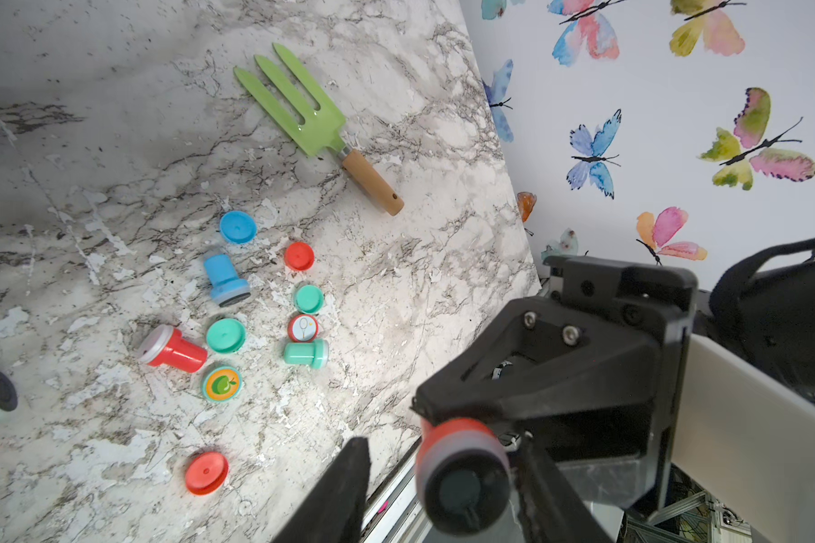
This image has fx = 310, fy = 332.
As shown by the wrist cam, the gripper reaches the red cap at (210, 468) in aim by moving down.
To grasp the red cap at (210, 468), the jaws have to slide left.
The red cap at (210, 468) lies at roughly 233 mm from the camera.
